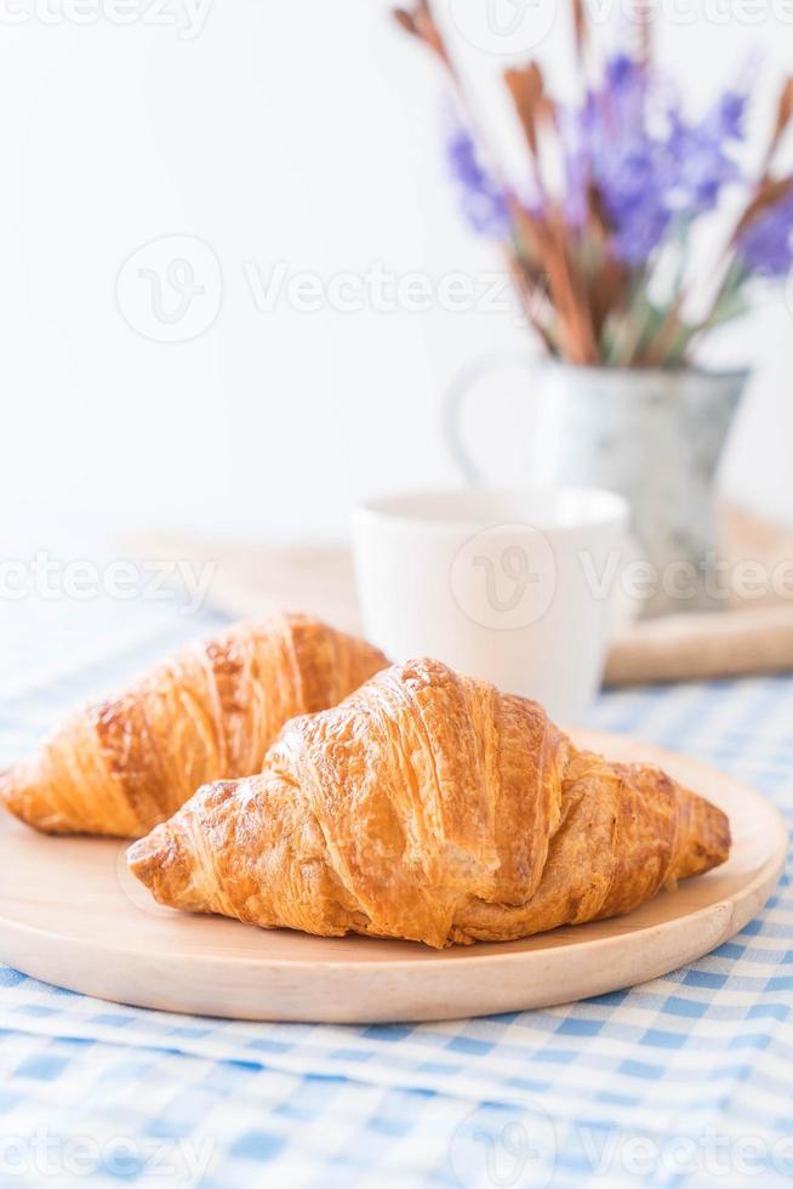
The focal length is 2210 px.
Depth to the spot at pixel (84,752), please. In centimetres, please. Digits only.
59.5
From the camera, how far is the white ceramic cup (centimetres)? Digits only.
68.4
Is the spot at pixel (401,592) farther from the camera than the golden brown croissant near (429,820), or is it the other way around?
spot at pixel (401,592)
Estimate, in the real 3D scene, the distance from the golden brown croissant near (429,820) to the white ceramic cup near (496,585). In centimetres, please. Digits only.
17.1
How far back from the lens is the spot at pixel (40,955) (centimetres)? Digits only.
53.1
Give the depth of the spot at pixel (210,932) relative to the camera. In centimetres, please. Digits only.
53.7
